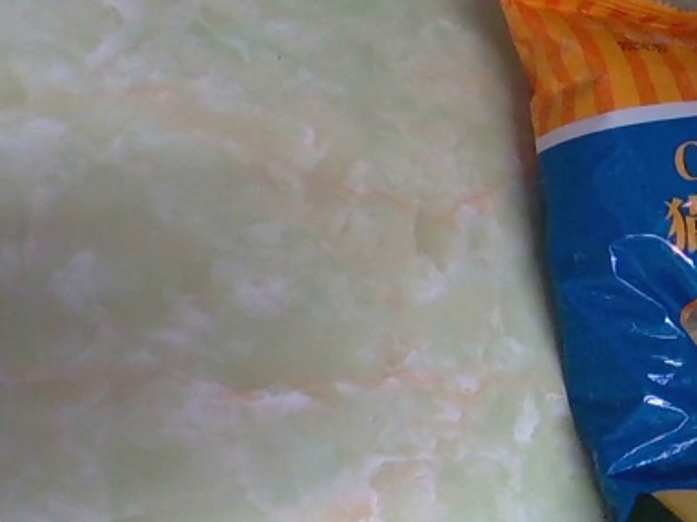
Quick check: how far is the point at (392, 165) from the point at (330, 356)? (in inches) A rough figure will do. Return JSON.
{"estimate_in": 3}
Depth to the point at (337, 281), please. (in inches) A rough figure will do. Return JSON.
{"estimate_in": 8}
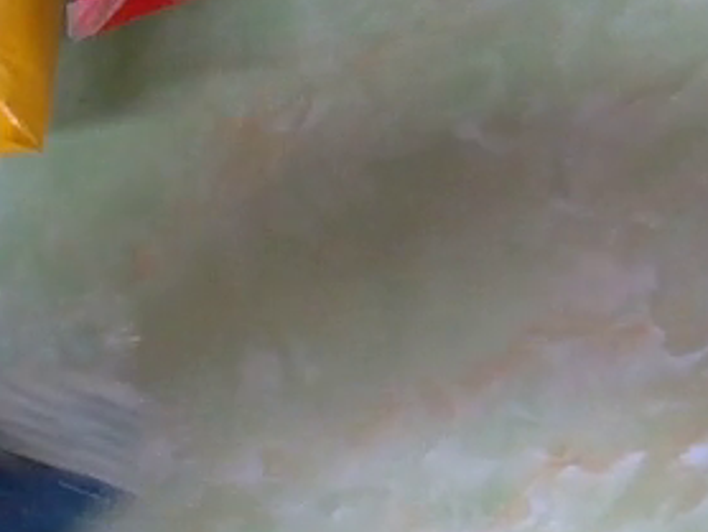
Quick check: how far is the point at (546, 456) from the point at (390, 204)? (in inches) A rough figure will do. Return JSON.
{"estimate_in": 3}
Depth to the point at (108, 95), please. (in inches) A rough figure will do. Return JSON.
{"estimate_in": 13}
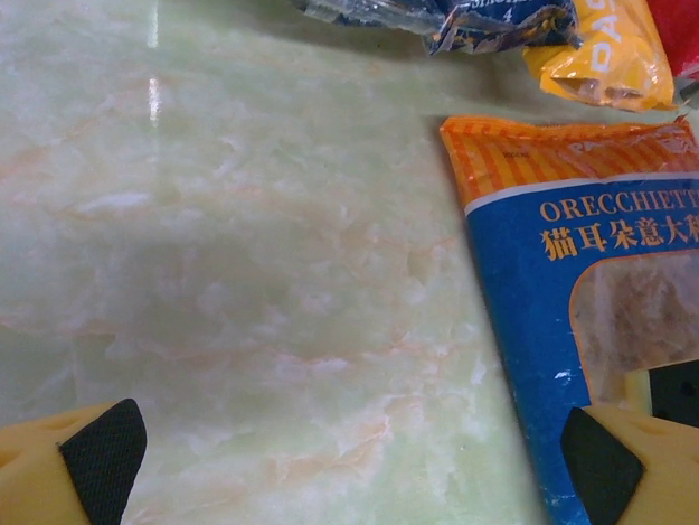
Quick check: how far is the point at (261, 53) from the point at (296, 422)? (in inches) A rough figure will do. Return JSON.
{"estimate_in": 8}
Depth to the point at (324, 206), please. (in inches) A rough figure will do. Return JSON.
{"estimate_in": 9}
